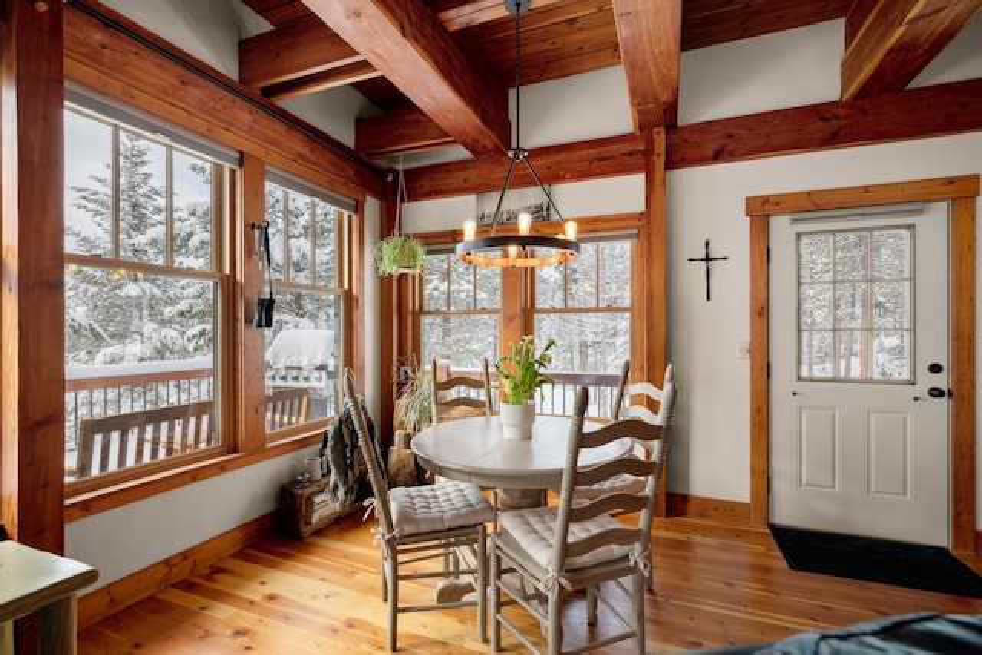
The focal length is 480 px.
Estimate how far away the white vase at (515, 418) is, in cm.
231.6
